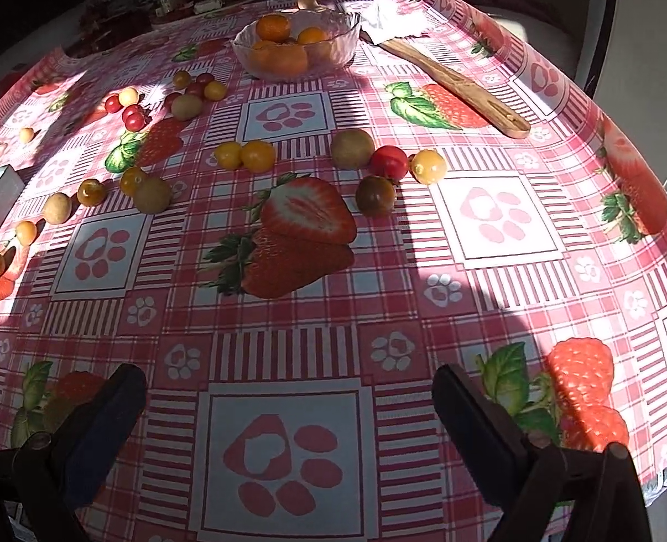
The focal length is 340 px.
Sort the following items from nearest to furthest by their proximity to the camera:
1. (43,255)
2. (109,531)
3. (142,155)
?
(109,531) → (43,255) → (142,155)

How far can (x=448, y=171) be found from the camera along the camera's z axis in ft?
0.669

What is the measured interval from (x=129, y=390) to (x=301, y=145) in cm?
19.1

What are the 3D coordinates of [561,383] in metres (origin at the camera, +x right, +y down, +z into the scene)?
(0.108, 0.051, 0.126)

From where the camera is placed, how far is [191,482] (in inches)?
4.43

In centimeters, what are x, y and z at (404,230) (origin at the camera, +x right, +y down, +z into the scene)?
(3.8, -2.1, 17.9)

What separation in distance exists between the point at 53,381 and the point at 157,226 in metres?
0.117

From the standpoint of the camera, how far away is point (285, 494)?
11.1 centimetres

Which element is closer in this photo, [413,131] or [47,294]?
[47,294]

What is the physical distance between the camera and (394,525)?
101 millimetres

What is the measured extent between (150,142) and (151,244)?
0.125 metres

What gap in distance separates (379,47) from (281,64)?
148mm

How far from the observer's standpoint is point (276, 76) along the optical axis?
26.8 centimetres

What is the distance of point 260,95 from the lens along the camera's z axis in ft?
0.894

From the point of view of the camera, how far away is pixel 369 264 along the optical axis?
6.65 inches

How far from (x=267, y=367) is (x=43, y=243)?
21.4cm

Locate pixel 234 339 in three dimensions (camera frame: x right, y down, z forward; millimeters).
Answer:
(-45, 32, 150)

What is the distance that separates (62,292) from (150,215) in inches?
3.16

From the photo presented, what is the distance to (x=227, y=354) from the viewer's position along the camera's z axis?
146mm

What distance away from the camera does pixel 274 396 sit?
0.134 meters

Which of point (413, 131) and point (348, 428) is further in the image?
point (413, 131)

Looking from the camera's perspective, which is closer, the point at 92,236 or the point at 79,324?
the point at 79,324

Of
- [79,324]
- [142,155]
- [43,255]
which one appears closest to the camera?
[79,324]
